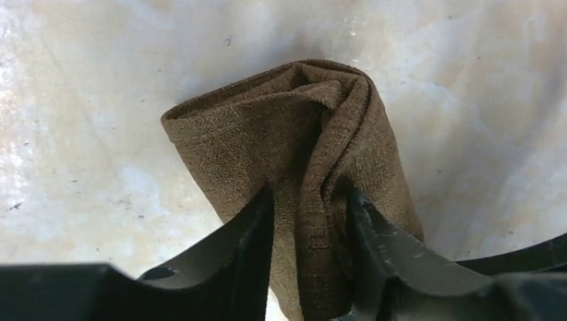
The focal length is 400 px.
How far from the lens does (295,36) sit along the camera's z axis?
14.9 cm

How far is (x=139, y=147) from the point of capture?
0.16 m

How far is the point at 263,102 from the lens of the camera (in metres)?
0.13

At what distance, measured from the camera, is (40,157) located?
5.95 inches

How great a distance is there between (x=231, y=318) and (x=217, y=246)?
0.03m

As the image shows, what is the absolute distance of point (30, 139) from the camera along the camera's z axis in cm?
14.8

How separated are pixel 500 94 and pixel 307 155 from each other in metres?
0.10

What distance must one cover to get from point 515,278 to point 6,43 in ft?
0.51

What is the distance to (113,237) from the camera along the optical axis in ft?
0.56

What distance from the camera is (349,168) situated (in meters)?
0.14

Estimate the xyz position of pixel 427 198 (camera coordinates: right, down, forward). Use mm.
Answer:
(72, 19, 196)

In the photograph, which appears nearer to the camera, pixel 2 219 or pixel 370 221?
pixel 370 221

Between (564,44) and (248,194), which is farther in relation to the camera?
(564,44)

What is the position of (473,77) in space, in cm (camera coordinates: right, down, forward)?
(8.5, -3.7, 17.1)

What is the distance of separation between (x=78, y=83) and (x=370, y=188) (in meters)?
0.11

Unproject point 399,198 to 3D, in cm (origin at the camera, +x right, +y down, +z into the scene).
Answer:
(4.7, 1.5, 15.9)

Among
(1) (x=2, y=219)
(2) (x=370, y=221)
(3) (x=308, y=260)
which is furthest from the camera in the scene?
(1) (x=2, y=219)

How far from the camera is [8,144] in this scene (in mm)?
147

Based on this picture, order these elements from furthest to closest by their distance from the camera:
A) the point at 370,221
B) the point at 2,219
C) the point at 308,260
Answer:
1. the point at 2,219
2. the point at 308,260
3. the point at 370,221

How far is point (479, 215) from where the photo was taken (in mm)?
209

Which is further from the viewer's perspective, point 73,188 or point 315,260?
point 73,188

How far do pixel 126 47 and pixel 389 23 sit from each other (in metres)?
0.10

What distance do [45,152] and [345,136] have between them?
109mm
